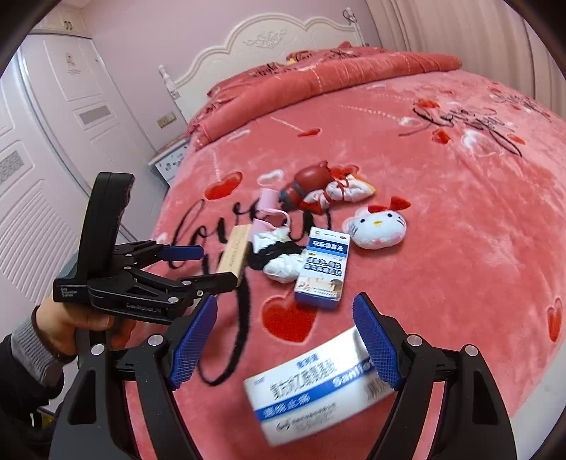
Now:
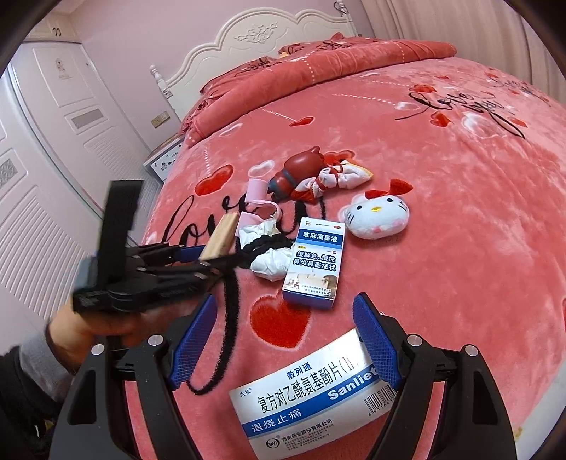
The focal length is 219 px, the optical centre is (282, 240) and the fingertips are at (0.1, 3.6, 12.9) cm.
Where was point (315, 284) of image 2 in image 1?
[323, 287]
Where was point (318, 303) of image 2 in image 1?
[324, 304]
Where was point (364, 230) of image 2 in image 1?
[366, 241]
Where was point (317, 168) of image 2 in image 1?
[325, 181]
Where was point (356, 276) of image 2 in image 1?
[357, 281]
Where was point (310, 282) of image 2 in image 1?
[318, 285]
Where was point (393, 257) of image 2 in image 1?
[391, 265]
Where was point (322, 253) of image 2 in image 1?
[330, 260]
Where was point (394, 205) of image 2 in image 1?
[394, 219]
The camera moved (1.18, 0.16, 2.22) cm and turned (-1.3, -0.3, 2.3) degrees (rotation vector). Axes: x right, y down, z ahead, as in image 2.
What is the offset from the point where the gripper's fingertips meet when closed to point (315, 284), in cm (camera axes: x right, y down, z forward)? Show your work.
In image 1: (323, 287)
Lens distortion: too large to triangulate
Depth ≈ 14.6 cm
Right of the camera = (x − centre x) × depth / focal length = (315 − 282) × 14.6 / 219 = 2.2 cm
Down from the camera = (y − centre y) × depth / focal length = (284 − 240) × 14.6 / 219 = 2.9 cm
Offset = (right, down, depth) − fingertips = (2.2, 2.9, 14.6) − (0.1, 3.6, 12.9) = (2.1, -0.7, 1.7) cm
Between the fingers? no
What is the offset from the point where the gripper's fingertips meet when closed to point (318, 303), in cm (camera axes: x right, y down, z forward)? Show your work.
In image 1: (324, 304)
Lens distortion: small
Corrected for the turn = (324, 304) rotated by (1.3, 0.3, -2.3) degrees = (327, 297)
Disparity in x = 327 − 318 = 9 px, too small to triangulate
Depth ≈ 15.0 cm
Right of the camera ≈ 2.6 cm
Down from the camera ≈ 4.5 cm
Offset = (right, down, depth) − fingertips = (2.6, 4.5, 15.0) − (0.1, 3.6, 12.9) = (2.5, 0.9, 2.1) cm
Between the fingers? no
